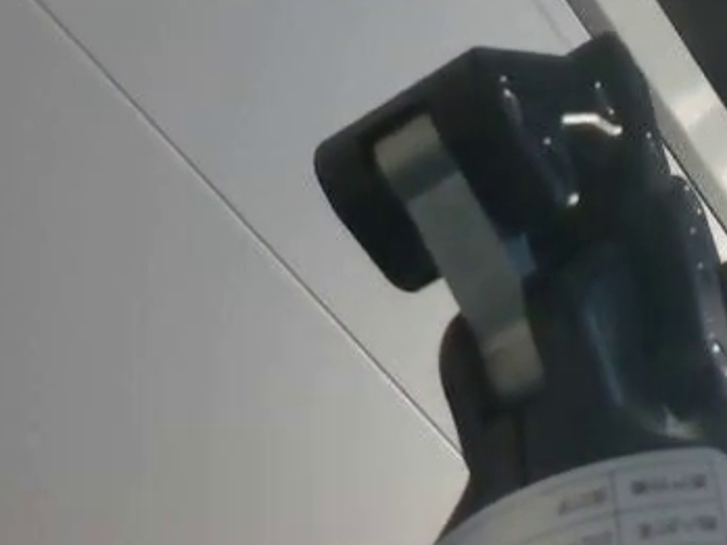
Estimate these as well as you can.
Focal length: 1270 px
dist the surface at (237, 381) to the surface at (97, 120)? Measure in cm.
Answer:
approximately 31.0cm
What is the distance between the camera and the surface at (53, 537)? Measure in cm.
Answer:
approximately 129.5cm
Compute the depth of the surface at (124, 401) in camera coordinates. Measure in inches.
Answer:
approximately 50.5in
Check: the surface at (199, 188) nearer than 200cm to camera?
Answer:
yes
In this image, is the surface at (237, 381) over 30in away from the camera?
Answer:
yes
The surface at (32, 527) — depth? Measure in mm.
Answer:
approximately 1283mm
